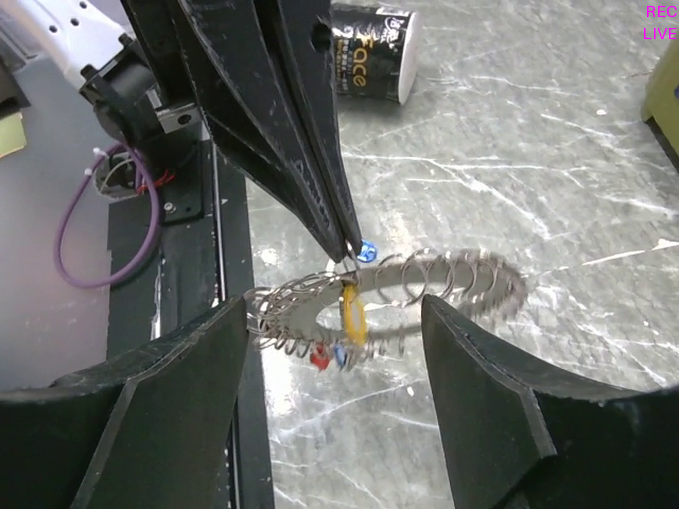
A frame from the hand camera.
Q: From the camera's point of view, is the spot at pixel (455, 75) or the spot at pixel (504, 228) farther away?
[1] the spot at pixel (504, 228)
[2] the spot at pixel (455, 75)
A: 2
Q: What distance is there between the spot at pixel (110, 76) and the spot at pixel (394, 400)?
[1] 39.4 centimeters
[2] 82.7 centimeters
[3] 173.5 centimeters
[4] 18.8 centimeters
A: 1
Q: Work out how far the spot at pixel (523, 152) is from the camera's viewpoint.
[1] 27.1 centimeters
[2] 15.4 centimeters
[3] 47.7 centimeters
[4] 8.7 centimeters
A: 3
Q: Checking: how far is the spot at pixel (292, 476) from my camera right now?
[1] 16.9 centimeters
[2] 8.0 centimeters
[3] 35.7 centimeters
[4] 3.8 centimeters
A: 3
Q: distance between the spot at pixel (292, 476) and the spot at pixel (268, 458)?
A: 2.6 centimeters
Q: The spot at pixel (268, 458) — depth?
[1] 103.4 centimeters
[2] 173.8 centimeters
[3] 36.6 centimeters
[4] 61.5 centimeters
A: 3
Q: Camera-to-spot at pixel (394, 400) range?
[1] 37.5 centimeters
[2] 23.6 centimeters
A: 1
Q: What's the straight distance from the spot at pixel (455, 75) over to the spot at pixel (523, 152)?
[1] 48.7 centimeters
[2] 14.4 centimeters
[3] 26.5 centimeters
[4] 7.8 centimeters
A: 2
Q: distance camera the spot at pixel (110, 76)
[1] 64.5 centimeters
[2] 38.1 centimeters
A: 2
